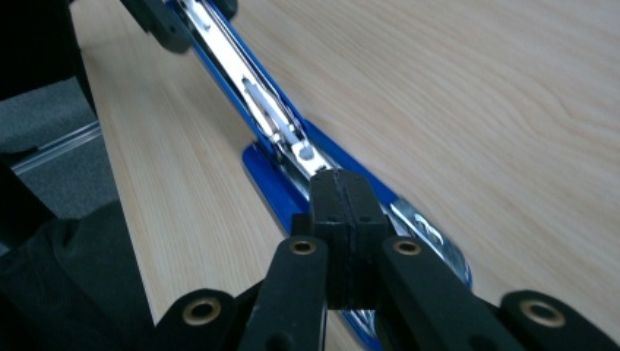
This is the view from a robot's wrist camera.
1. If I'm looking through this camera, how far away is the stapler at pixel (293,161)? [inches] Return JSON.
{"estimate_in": 6.2}
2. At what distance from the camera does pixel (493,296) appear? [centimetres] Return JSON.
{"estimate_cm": 13.6}
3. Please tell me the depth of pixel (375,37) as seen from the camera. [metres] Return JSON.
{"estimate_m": 0.256}
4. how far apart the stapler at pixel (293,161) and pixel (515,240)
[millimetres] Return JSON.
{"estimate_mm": 111}
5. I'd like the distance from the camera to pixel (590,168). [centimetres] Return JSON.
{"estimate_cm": 16.4}
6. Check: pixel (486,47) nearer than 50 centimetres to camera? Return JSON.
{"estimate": true}
